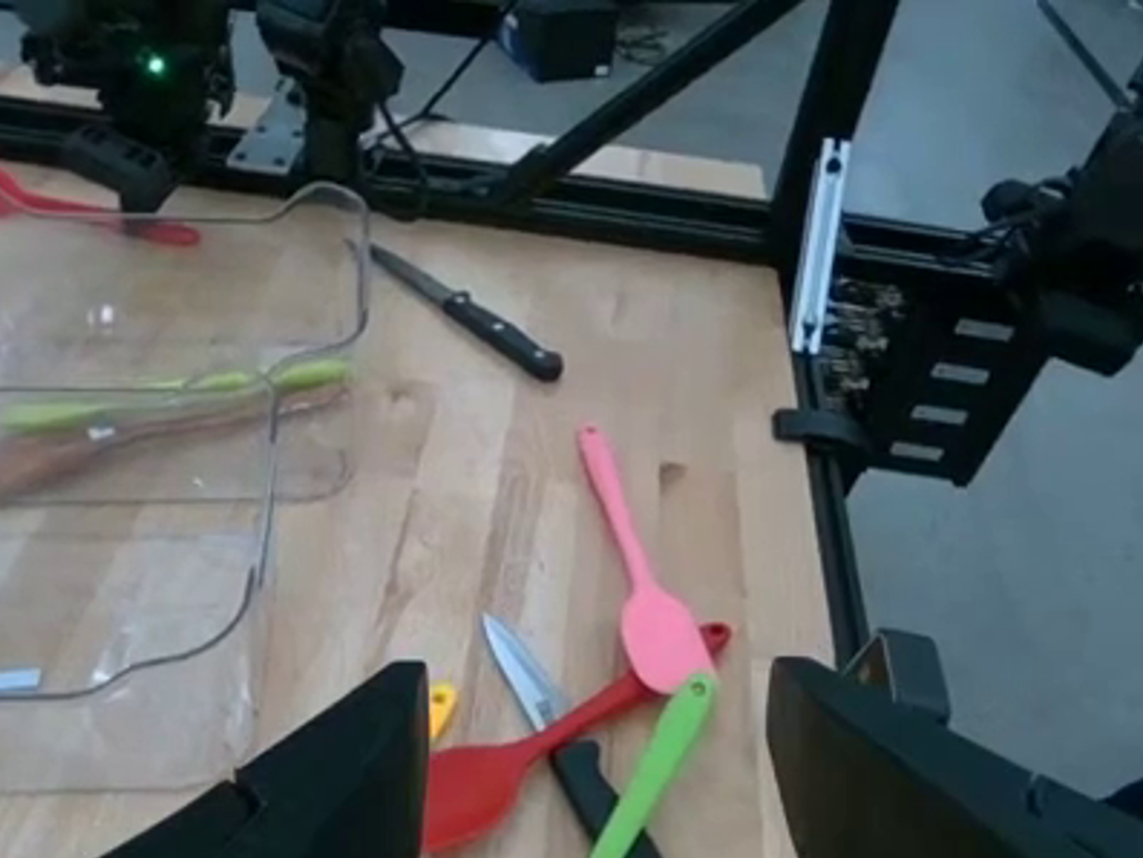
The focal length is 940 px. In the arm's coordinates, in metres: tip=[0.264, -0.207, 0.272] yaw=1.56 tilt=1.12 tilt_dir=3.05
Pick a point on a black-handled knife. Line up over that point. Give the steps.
Black-handled knife: pixel (588, 778)
Where the gripper would land: below the picture
Gap right in the picture ≈ 0.065 m
Gap up in the picture ≈ 0.137 m
Picture right, in the arm's axes = (cos(yaw), sin(yaw)) = (cos(1.56), sin(1.56)) = (0.011, 1.000)
Picture up, in the arm's axes = (-sin(yaw), cos(yaw)) = (-1.000, 0.011)
Move = gap right × picture right + gap up × picture up = 0.065 × (0.011, 1.000) + 0.137 × (-1.000, 0.011) = (-0.136, 0.067) m
Goal = tip + move = (0.264, -0.207) + (-0.136, 0.067) = (0.128, -0.140) m
Length of the move = √((-0.136)² + 0.067²) = 0.152 m
Lined up before the move (within 0.02 m)? 0.152 ≥ 0.02, so no
